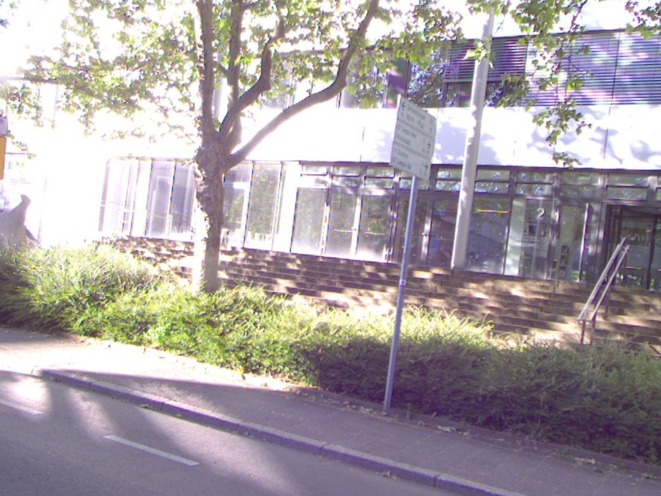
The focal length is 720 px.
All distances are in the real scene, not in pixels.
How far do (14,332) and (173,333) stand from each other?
120 inches

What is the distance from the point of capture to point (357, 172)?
93.8ft

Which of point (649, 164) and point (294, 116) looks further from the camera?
point (649, 164)

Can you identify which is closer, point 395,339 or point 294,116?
point 395,339

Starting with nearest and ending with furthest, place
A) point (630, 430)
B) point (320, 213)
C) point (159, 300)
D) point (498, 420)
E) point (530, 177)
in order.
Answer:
point (630, 430), point (498, 420), point (159, 300), point (530, 177), point (320, 213)

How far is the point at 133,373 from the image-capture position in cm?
925

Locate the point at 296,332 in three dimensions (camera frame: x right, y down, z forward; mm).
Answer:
(-480, 1118, 9848)

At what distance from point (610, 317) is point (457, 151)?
8.84 metres

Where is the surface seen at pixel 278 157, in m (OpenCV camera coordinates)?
(-1.86, -3.07, 25.46)

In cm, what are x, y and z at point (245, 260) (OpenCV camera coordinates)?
(-239, 36, 1998)

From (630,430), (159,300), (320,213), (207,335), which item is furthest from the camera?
(320,213)

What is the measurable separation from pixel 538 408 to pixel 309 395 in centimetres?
286

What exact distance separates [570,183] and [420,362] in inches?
629

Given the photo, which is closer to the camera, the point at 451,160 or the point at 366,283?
the point at 366,283

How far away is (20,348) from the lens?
10179mm

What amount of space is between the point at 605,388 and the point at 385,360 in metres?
2.61

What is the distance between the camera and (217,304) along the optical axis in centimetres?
1076

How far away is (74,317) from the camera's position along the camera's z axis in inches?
453

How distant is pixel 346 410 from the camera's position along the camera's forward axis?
861 centimetres

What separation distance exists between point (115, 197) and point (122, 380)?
23.0 meters

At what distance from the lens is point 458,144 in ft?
73.1

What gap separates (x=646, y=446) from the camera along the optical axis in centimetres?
747

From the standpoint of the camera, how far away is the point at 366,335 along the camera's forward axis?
975 centimetres
